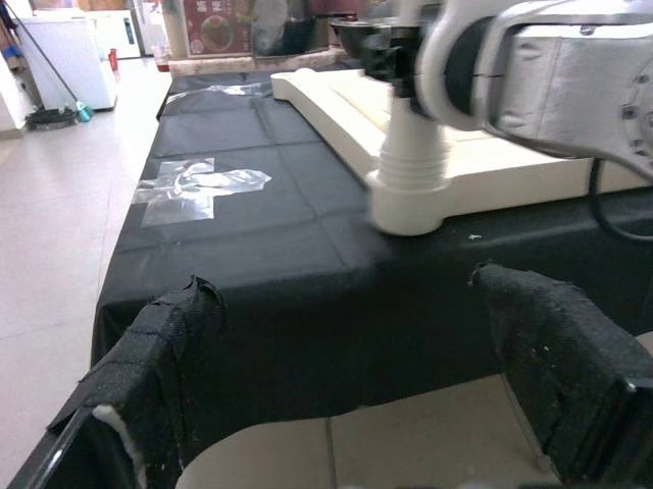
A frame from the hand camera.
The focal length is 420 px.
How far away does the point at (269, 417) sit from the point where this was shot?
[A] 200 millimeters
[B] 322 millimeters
B
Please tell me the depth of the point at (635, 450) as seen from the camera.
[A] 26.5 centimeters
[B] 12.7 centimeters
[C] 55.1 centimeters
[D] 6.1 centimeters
D
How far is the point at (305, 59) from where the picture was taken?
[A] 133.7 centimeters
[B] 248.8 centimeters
A
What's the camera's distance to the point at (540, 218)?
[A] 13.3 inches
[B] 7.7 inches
A
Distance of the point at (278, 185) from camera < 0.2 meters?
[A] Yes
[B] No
B
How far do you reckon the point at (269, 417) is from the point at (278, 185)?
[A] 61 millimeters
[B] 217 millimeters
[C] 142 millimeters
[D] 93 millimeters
B
